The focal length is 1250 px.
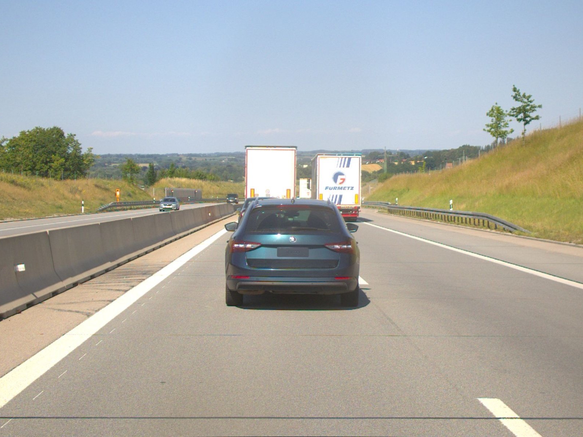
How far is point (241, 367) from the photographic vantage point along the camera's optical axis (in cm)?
1087

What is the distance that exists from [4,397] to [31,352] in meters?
2.70

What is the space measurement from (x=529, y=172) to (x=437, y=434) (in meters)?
68.5

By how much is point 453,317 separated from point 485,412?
6873mm

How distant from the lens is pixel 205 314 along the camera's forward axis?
614 inches

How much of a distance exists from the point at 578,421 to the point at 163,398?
2.99 meters

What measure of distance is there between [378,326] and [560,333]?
205 centimetres

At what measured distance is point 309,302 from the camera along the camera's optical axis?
48.5 feet

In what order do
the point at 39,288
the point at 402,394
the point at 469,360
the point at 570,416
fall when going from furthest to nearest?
the point at 39,288 → the point at 469,360 → the point at 402,394 → the point at 570,416

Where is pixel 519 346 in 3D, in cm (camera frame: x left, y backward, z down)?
(-229, -1256, 127)

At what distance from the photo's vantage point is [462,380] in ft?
33.4

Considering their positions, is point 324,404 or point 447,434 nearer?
point 447,434

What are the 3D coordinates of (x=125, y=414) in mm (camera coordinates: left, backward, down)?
(1146, -8615, 1341)

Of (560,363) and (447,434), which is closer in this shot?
(447,434)

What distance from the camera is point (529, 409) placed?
8790mm

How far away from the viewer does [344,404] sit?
29.8 ft

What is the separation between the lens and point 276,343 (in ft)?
41.9

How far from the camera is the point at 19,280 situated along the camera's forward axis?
16.9 m

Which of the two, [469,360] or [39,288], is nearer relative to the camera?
[469,360]

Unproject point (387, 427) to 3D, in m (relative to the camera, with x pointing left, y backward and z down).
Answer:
(-0.63, -8.18, 1.36)

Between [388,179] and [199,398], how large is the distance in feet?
206

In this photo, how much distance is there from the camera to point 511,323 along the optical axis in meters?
14.8

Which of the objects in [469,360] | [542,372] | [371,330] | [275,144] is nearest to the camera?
[542,372]
